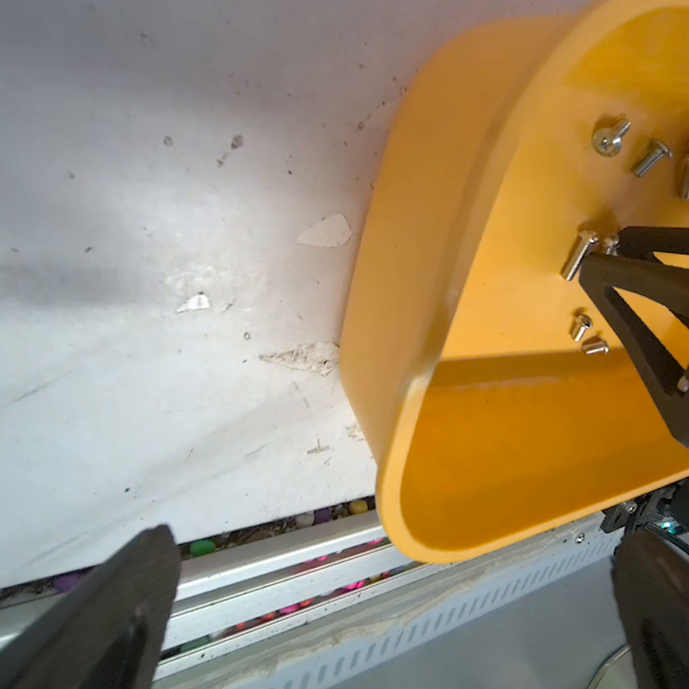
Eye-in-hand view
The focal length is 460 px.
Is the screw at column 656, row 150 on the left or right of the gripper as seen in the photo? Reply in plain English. With the gripper as reference, the screw at column 656, row 150 sits to the right.
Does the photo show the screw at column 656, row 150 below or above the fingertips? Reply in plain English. The screw at column 656, row 150 appears above the fingertips in the photo.
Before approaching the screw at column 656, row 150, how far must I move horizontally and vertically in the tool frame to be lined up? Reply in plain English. Aligning the claw with the screw at column 656, row 150 in the gripper's frame takes 11.4 cm right and 5.0 cm up.
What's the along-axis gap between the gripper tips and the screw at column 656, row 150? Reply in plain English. The screw at column 656, row 150 lies ahead of the gripper tips, along the gripper axis, by 14.9 cm.
